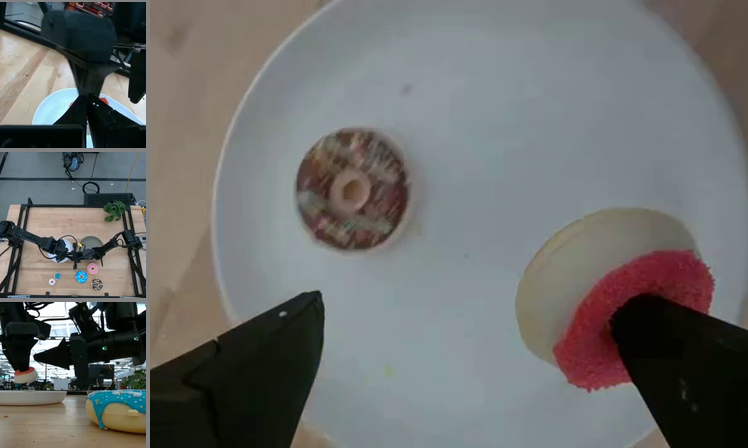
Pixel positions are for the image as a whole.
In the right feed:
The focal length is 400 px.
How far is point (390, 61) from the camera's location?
15.9 cm

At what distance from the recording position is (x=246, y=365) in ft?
0.219

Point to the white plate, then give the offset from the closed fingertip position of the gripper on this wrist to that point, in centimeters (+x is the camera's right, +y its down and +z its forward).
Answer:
(525, 101), offset (2.6, -6.8, 5.0)

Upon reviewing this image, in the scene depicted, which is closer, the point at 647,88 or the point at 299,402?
the point at 299,402

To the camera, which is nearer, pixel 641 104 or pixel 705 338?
pixel 705 338

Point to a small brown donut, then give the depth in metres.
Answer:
(352, 188), 0.153 metres

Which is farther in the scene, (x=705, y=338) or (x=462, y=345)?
(x=462, y=345)

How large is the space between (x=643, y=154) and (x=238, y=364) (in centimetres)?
14.8

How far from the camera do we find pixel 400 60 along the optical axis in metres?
0.159

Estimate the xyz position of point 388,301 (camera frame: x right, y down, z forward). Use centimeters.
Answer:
(-2.6, 3.3, 17.1)

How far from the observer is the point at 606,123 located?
156mm

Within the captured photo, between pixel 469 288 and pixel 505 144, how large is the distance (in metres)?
0.060

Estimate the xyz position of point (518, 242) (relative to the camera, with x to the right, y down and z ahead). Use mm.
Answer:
(28, 7, 166)

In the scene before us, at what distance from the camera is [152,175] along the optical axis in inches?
7.05

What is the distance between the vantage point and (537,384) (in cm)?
16.2

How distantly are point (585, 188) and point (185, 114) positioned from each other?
0.578 ft

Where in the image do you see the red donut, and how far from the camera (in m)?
(617, 299), 0.094 m

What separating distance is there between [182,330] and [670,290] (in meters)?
0.205

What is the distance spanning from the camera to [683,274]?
9.4cm

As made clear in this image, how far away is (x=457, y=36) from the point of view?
156 millimetres
